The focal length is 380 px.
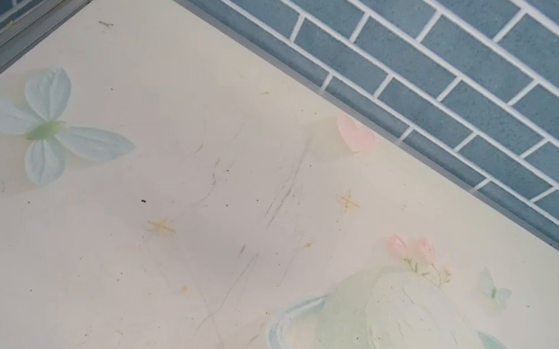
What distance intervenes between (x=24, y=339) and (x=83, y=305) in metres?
0.040

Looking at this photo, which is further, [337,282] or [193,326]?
[337,282]

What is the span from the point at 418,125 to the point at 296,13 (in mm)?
200

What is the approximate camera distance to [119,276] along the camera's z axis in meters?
0.289

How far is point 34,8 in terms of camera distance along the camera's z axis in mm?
454

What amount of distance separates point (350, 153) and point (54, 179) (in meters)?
0.300

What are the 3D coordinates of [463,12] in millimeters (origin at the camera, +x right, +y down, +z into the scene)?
(184, -149, 404)

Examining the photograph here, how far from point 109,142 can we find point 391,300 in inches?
11.80

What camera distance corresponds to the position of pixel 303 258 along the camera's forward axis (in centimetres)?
35.8

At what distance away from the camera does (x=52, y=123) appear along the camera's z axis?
1.100 ft

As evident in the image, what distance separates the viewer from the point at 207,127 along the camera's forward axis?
396 mm

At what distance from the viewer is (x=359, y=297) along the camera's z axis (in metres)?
0.359

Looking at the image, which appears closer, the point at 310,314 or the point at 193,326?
the point at 193,326

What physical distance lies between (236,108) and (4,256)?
24.4cm

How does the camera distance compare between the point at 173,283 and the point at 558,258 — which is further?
the point at 558,258

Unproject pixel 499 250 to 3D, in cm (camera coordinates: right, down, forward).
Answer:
(26.9, 8.9, 46.8)

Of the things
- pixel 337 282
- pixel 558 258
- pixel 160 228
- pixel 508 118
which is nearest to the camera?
pixel 160 228

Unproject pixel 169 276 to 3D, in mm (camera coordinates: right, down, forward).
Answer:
(-89, 78, 303)

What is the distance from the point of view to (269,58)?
48.8 centimetres

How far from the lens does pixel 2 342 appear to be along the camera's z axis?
0.789 feet

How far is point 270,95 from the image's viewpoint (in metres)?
0.450

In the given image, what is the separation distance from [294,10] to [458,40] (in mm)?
184

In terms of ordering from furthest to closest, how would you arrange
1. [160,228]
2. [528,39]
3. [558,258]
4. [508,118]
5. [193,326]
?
[558,258] > [508,118] > [528,39] > [160,228] > [193,326]
